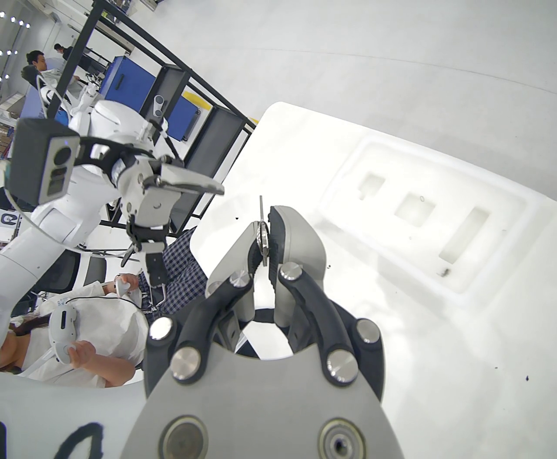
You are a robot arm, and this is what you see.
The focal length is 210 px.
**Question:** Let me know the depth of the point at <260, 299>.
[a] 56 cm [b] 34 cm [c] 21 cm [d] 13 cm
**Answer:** a

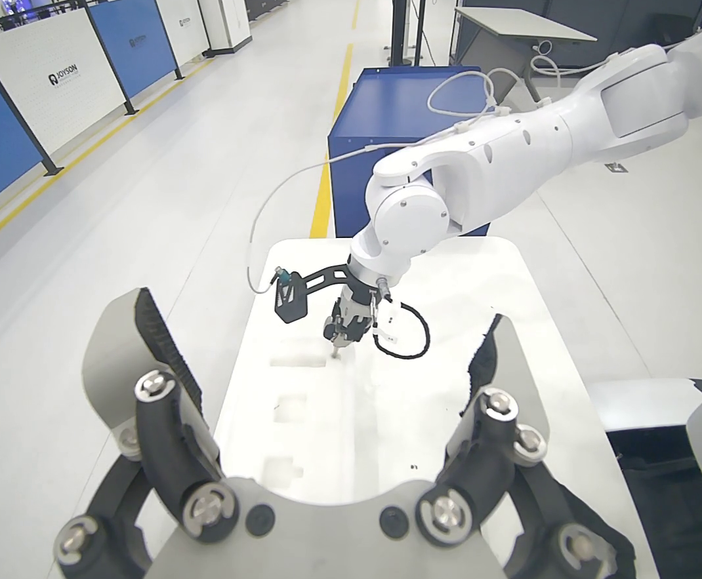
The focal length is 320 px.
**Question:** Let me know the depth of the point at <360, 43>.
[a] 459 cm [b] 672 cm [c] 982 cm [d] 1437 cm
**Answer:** a

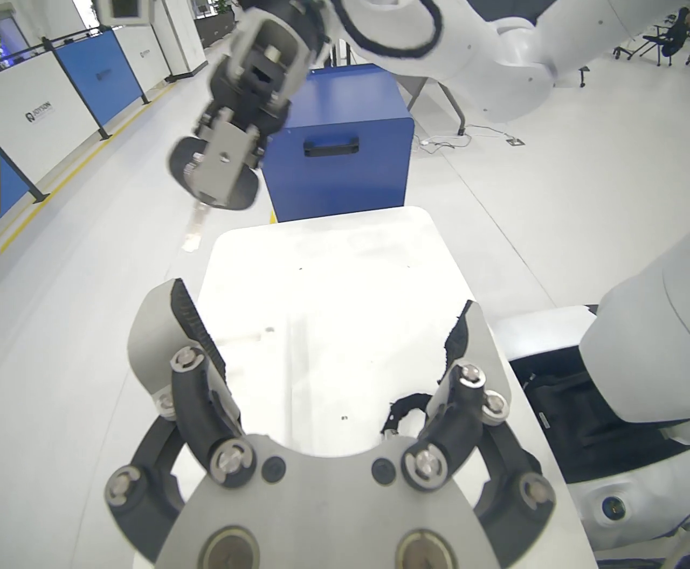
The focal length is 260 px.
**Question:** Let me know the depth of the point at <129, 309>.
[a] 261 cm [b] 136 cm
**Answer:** b

